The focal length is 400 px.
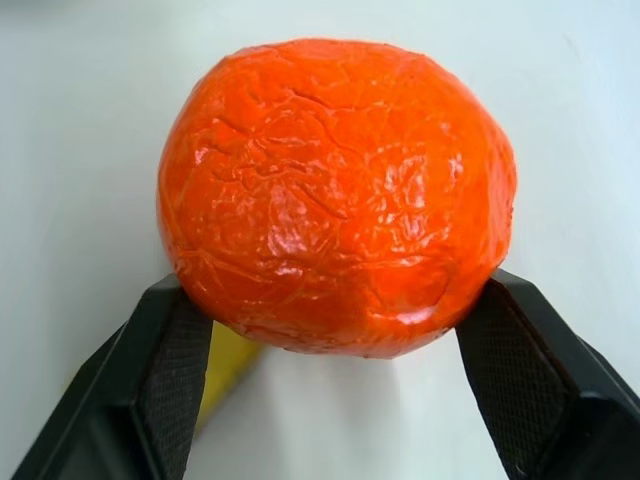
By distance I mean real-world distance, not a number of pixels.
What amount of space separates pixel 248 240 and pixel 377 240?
2.0 cm

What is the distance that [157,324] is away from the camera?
0.067 meters

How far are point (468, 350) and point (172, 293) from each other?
6.2 cm

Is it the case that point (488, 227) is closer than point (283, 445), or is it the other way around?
point (488, 227)

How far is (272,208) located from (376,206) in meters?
0.016

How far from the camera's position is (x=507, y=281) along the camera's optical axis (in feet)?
0.249

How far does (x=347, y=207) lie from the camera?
6.1 cm

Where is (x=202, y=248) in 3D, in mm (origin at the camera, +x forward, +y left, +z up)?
(65, 19, -1)

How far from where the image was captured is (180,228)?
67 millimetres

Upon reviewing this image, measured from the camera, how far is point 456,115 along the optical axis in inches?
2.70

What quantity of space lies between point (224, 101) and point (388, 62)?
30 millimetres

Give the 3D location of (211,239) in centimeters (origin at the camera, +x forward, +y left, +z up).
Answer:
(6.4, 1.7, 0.0)

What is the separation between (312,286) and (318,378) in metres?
0.071

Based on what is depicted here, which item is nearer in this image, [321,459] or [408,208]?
[408,208]

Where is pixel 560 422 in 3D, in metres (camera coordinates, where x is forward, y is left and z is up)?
(0.059, -0.037, -0.028)

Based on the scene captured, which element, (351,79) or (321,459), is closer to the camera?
(351,79)

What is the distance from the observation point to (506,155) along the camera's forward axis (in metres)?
0.075

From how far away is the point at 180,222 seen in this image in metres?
0.068

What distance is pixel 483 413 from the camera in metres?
0.079

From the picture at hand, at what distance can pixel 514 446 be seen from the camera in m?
0.068
